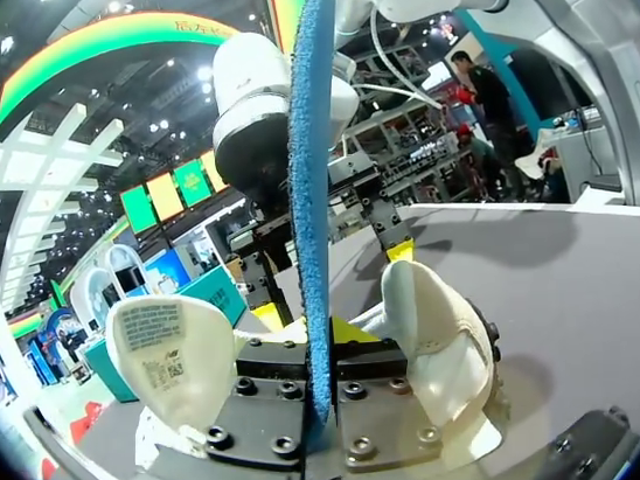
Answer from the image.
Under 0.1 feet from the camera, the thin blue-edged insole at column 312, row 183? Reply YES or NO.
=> NO
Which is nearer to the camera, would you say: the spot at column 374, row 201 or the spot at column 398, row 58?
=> the spot at column 374, row 201
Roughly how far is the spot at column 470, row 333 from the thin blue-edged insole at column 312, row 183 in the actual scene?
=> 0.3 feet
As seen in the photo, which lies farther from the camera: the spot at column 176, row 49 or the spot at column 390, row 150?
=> the spot at column 176, row 49
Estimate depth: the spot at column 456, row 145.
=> 7.0 feet
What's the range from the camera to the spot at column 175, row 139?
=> 17.6 feet
